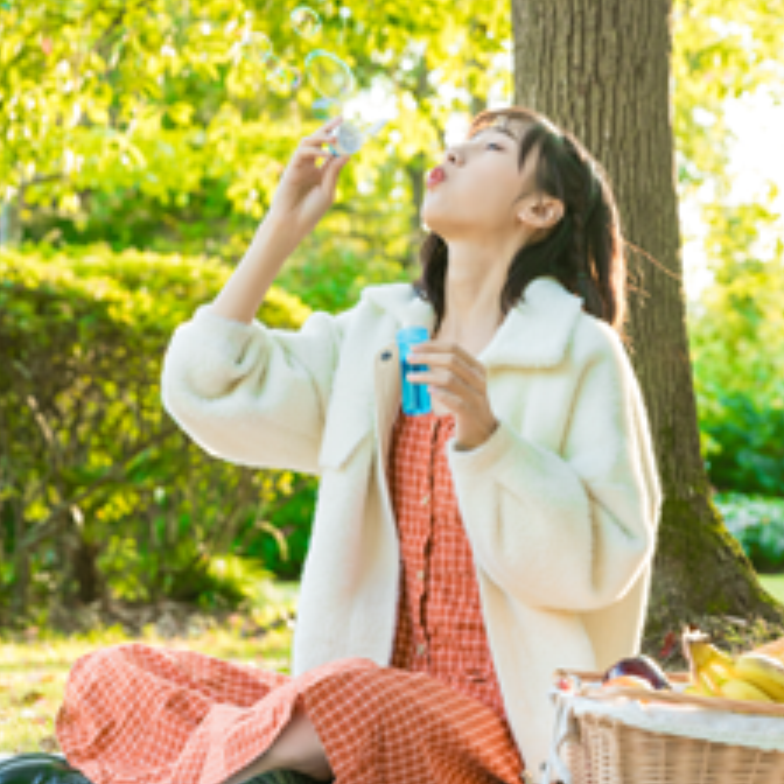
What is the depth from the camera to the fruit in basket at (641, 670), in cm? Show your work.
Opposite edges: (605, 673), (670, 683)
Actual span parallel to the image plane ≈ 12.7 cm
Apparent span = √((670 - 605)² + (683 - 673)²) = 66 px
Focal length ≈ 1430 px
Distance = focal length · actual span / apparent span = 1430 · 12.7 / 66 = 275.2 cm
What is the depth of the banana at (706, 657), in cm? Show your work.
Opposite edges: (705, 633), (706, 694)
Actual span parallel to the image plane ≈ 12.0 cm
Apparent span = √((706 - 705)² + (694 - 633)²) = 61 px
Distance = focal length · actual span / apparent span = 1430 · 12.0 / 61 = 281.3 cm
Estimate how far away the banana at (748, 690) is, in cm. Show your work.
Opposite edges: (719, 693), (769, 697)
Actual span parallel to the image plane ≈ 9.3 cm
Apparent span = √((769 - 719)² + (697 - 693)²) = 50 px
Distance = focal length · actual span / apparent span = 1430 · 9.3 / 50 = 266.0 cm
